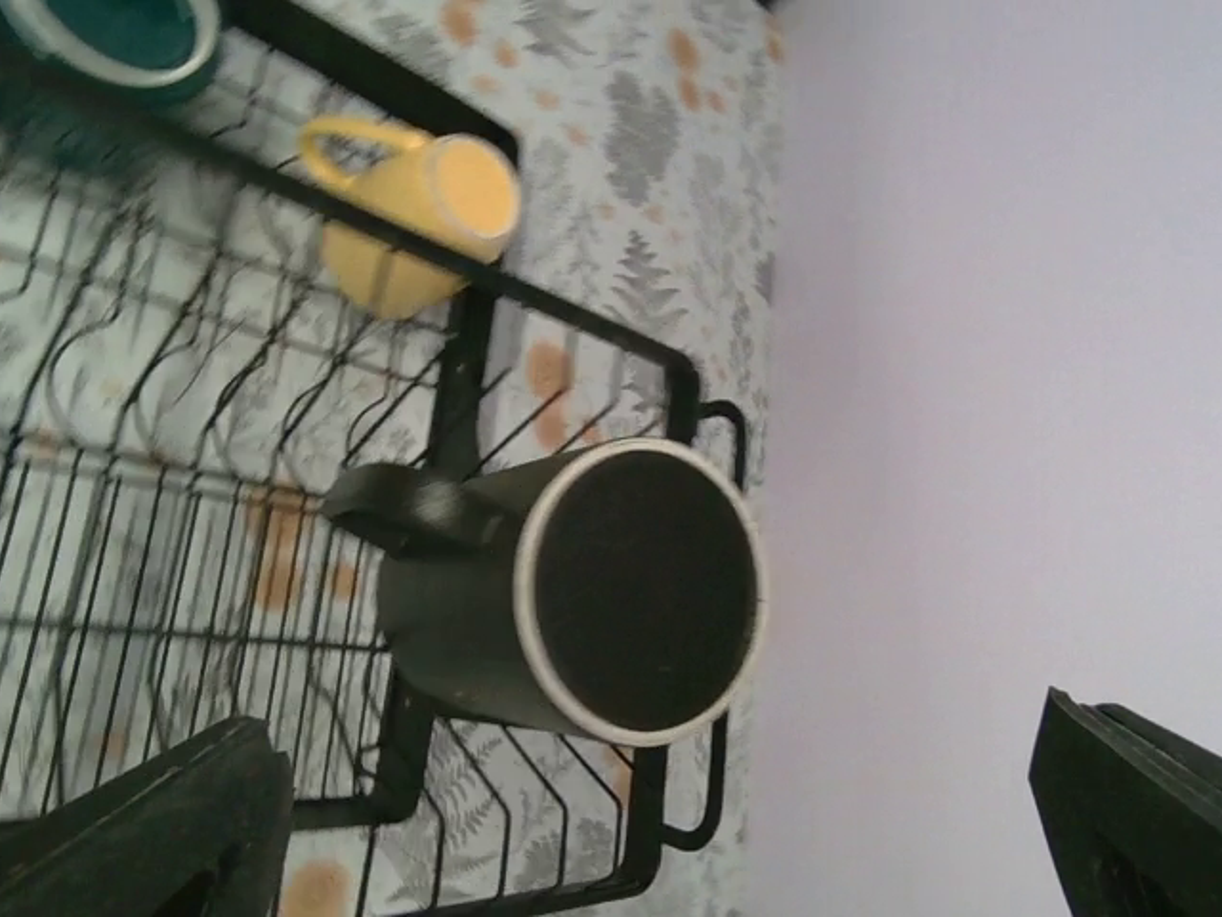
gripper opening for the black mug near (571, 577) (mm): 71
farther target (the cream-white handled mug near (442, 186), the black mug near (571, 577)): cream-white handled mug
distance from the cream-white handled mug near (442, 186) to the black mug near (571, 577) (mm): 270
